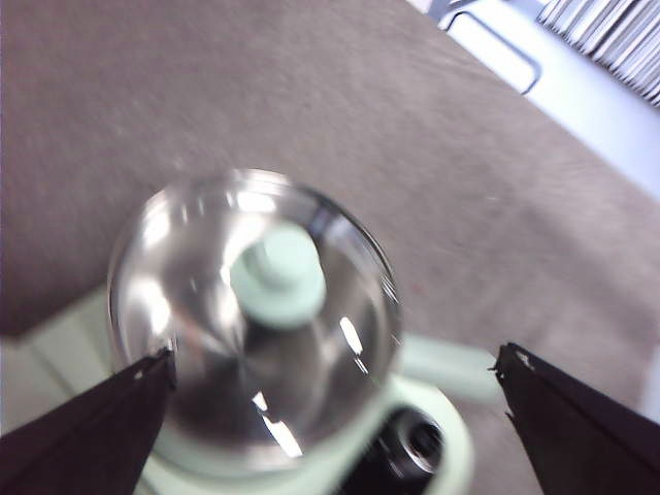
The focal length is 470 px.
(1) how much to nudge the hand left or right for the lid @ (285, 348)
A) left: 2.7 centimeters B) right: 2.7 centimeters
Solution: A
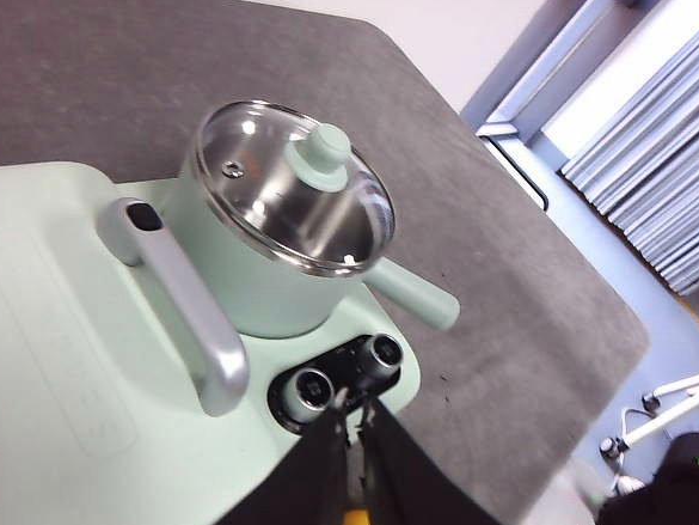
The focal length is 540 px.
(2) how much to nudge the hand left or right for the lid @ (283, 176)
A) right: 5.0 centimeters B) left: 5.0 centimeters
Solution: B
